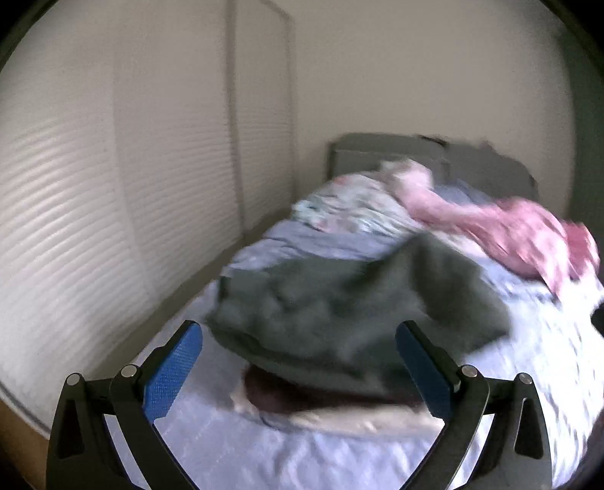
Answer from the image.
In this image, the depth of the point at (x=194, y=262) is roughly 1210 mm.
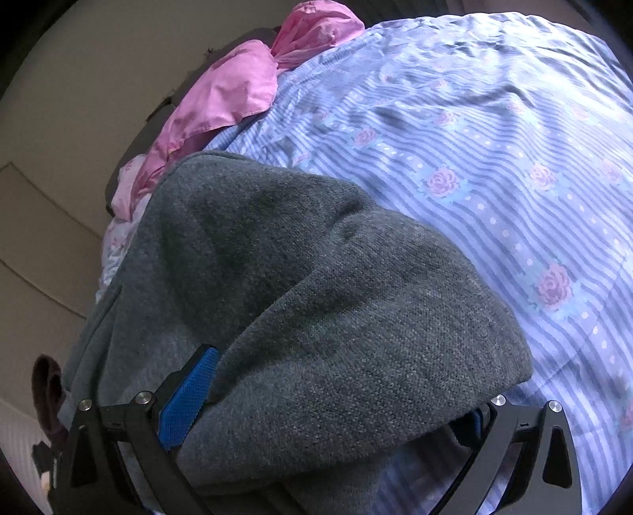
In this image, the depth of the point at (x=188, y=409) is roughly 73 mm.
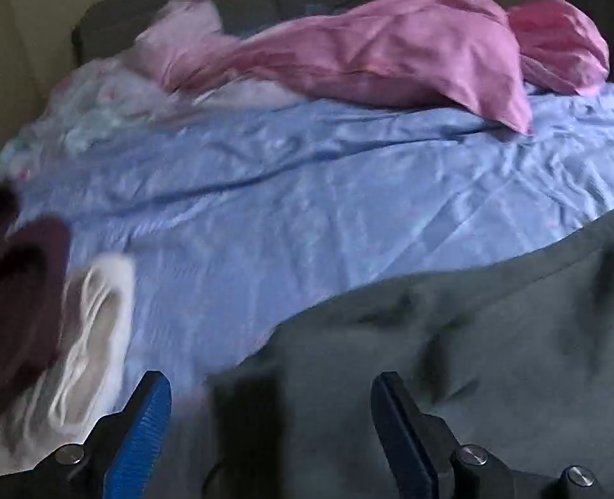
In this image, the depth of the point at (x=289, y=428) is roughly 138 mm.
